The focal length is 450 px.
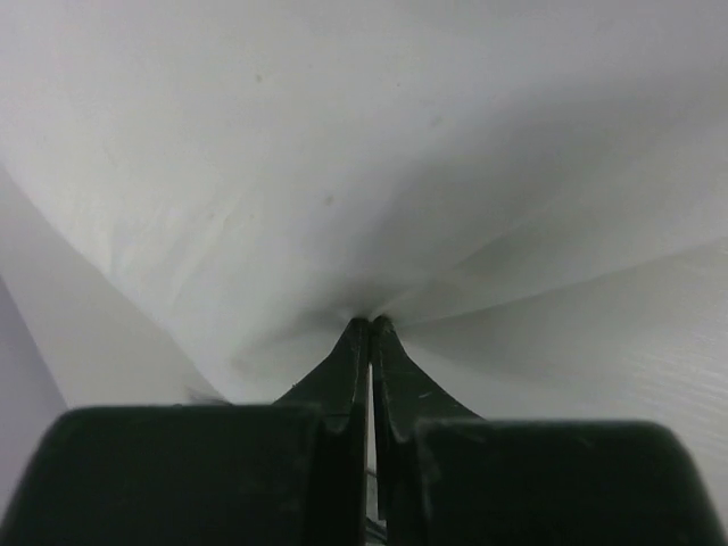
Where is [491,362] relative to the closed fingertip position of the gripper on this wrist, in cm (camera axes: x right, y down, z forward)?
(3.6, 0.8, -1.3)

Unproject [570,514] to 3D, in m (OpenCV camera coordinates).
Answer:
(0.013, 0.016, 0.029)

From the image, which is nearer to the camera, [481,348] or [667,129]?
[667,129]

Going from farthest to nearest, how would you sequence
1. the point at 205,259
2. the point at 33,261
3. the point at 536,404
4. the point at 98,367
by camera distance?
the point at 98,367
the point at 33,261
the point at 205,259
the point at 536,404

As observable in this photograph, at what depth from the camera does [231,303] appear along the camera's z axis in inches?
7.57

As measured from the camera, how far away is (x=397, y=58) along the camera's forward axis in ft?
0.352

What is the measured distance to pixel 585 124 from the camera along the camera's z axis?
0.094 metres

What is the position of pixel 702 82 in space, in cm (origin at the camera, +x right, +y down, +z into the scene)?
(6.1, -3.5, 8.1)

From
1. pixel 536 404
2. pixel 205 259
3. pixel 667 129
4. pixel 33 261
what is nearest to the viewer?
pixel 667 129

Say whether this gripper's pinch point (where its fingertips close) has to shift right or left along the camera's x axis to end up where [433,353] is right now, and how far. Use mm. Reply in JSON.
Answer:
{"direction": "right", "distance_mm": 20}

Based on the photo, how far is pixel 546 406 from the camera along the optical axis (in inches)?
5.24

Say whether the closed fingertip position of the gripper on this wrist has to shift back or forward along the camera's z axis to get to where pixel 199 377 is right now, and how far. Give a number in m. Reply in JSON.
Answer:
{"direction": "forward", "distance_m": 0.091}

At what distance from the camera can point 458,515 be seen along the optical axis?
29 millimetres

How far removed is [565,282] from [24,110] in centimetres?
24.7

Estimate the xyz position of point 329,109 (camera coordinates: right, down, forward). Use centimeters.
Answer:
(-1.1, -4.6, 12.4)

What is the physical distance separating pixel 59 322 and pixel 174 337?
147 mm

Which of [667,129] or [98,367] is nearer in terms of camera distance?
[667,129]

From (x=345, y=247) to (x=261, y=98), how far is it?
52 mm

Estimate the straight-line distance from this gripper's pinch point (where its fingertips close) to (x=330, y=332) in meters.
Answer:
0.025

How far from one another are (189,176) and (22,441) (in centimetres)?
38.3

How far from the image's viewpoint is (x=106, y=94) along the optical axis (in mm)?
171

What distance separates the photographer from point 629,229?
0.324 ft

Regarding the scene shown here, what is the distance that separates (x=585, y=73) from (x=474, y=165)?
0.100ft

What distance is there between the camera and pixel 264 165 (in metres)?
0.146

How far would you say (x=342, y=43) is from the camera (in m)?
0.113

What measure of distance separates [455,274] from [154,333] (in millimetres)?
188

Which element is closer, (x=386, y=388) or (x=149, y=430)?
(x=149, y=430)
